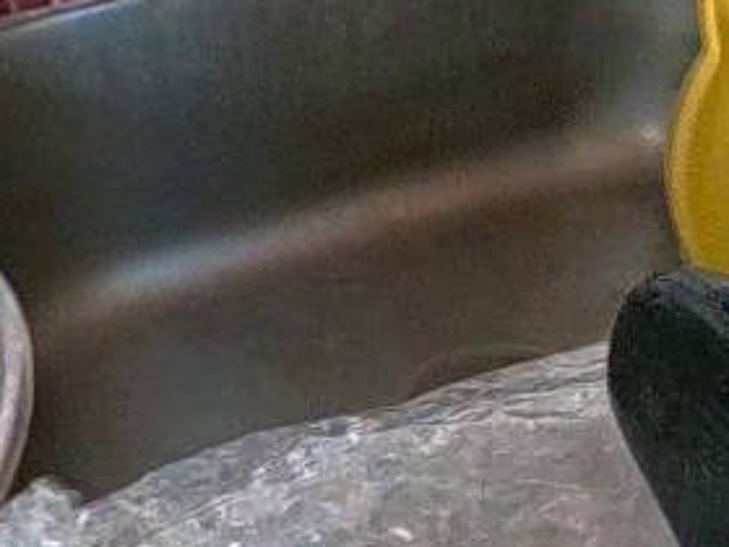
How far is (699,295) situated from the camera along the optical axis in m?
0.098

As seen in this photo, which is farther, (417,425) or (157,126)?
(157,126)

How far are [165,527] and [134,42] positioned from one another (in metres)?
0.339

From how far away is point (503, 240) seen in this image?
52.7cm

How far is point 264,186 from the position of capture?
1.612 feet

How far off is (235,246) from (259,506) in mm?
374

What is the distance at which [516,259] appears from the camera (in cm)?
51.8

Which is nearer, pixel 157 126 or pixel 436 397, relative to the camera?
pixel 436 397

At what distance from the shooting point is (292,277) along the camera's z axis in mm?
498

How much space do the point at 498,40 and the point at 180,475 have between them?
0.405 meters

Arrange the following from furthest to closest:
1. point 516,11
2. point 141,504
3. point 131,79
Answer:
point 516,11 > point 131,79 > point 141,504

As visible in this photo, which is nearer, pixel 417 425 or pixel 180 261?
pixel 417 425

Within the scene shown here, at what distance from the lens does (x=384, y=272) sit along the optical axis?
51.0cm

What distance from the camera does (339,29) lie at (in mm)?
467

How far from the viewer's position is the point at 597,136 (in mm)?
552

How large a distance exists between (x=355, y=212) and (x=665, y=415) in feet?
1.374

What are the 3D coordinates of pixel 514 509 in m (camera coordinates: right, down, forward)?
(0.017, 0.027, 0.123)

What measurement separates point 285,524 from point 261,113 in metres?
0.366

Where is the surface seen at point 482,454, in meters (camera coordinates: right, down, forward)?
(0.014, 0.022, 0.129)

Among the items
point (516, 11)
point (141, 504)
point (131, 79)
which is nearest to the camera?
point (141, 504)

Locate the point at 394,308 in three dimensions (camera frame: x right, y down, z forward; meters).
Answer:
(0.012, 0.016, 0.492)

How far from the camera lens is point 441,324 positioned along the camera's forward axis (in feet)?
1.593

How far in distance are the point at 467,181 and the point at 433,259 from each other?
0.155 ft
